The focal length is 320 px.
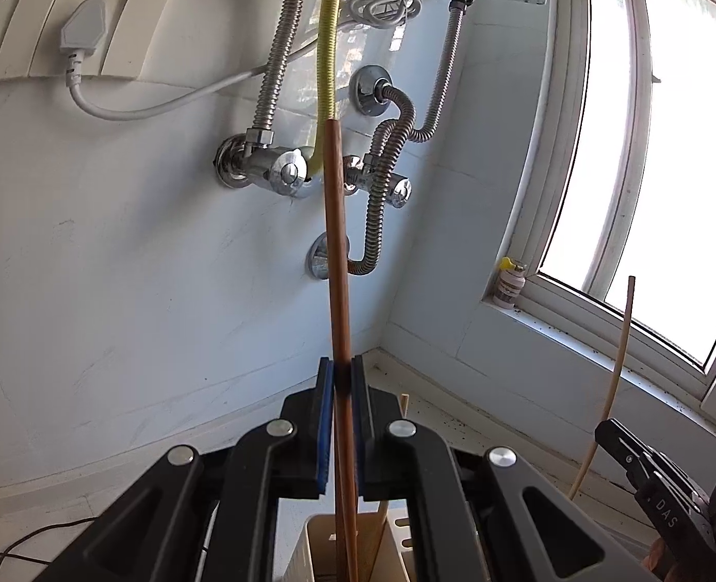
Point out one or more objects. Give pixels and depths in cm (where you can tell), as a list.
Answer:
- holder [322,555]
- brown chopstick [337,256]: 10.9 cm

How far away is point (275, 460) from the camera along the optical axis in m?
0.070

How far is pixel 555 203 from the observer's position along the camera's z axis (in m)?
0.451

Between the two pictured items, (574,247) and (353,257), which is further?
(574,247)

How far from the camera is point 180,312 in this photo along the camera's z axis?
10.14 inches

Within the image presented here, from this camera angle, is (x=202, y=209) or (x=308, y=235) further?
(x=308, y=235)

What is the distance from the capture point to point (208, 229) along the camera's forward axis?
246 millimetres

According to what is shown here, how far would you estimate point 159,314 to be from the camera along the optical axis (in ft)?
0.787

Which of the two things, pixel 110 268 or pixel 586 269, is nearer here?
pixel 110 268

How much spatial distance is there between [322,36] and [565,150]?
17.69 inches

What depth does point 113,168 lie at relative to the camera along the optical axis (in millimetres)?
159

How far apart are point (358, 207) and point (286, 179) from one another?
0.644ft

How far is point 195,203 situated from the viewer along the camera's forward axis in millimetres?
225

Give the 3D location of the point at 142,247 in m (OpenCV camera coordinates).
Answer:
(-0.167, -0.034, 0.204)

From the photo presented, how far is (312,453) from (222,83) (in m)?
0.232

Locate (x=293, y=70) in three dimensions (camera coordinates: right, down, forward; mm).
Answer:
(-55, -194, 226)

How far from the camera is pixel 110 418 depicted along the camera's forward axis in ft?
0.741

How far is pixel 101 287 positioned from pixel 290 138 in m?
0.209
